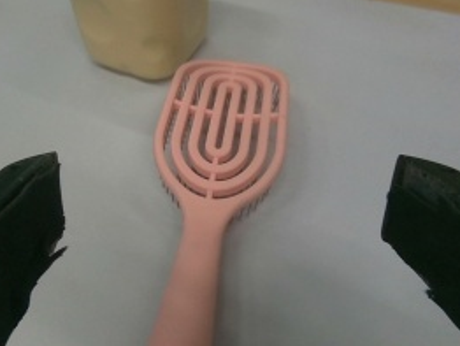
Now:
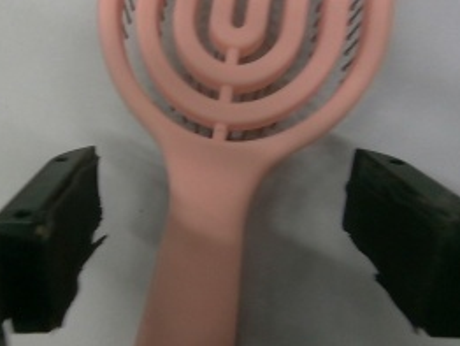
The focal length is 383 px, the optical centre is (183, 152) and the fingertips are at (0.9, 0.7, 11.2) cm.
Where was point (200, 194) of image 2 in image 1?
[199, 224]
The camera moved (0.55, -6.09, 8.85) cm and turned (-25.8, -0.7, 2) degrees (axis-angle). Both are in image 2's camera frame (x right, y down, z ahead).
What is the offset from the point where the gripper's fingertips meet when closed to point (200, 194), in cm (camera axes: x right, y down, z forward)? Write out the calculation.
Same point in image 1: (199, 224)
Lens distortion: small
With the camera's turn undone = (199, 224) rotated by (25.8, 0.7, -2) degrees = (204, 48)
Parallax in y = 48 - 194 = -146 px
Pixels from centre = 48 - 152 = -104 px
Depth = (focal length · move down - pixels from centre · move ahead) / parallax = (383 · (-6.09) - (-104) · 8.85) / (-146) = (-2332.47 - (-920.4)) / (-146) = -1412.07 / (-146) = 9.7 cm
Right of the camera = (x - centre x) · depth / focal length = (200 - 183) · 9.7 / 383 = 0.4 cm
Down from the camera = (y - centre y) · depth / focal length = (194 - 152) · 9.7 / 383 = 1.1 cm
Offset = (right, down, depth) - fingertips = (0.4, 1.1, 9.7) - (0.9, 0.7, 11.2) = (-0.5, 0.4, -1.5) cm
Would the fingertips close on that exact spot? yes
